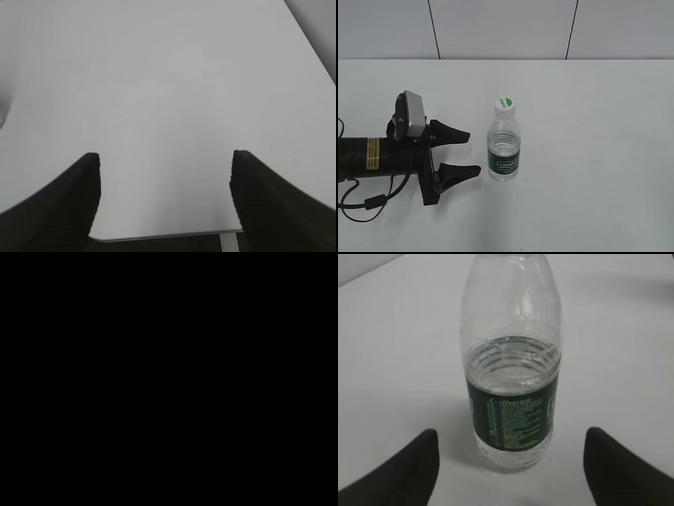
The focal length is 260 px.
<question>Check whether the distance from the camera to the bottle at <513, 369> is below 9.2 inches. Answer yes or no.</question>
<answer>yes</answer>
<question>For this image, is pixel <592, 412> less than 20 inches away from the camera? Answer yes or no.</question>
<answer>yes</answer>
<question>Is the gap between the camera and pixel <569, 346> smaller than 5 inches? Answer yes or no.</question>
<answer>no</answer>
